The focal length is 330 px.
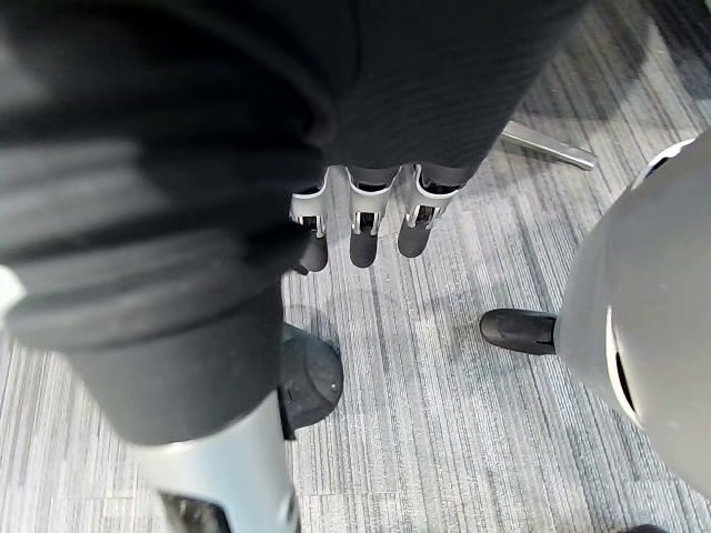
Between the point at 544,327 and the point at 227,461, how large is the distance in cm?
51.9

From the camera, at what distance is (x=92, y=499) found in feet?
2.57

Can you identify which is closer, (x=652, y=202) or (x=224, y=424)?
(x=224, y=424)

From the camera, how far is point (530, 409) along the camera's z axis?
50.8cm

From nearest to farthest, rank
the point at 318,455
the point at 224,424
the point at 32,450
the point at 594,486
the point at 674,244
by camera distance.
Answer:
1. the point at 224,424
2. the point at 674,244
3. the point at 594,486
4. the point at 318,455
5. the point at 32,450

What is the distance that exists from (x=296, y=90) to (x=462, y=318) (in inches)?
22.48

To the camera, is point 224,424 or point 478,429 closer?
point 224,424

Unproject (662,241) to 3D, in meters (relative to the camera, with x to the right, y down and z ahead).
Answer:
(0.139, -0.017, 0.146)

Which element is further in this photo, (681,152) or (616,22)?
(616,22)

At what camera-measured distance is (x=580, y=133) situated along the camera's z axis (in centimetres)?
58.2

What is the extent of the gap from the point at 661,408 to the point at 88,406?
1131mm

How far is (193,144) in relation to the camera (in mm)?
45

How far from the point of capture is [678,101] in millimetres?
538

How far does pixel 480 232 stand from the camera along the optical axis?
23.65 inches

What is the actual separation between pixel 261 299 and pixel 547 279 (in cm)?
58.8

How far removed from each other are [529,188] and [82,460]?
3.882ft

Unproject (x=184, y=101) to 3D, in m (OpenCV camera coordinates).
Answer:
(-0.020, -0.022, 0.042)

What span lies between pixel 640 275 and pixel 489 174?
0.52 meters

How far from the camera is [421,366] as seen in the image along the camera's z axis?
0.58 m

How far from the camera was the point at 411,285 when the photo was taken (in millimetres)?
623

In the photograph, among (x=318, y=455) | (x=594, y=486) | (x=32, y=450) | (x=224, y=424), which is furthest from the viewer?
(x=32, y=450)

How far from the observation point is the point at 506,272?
0.57m

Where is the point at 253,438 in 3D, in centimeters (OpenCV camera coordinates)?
(-1.8, 3.0, 6.4)
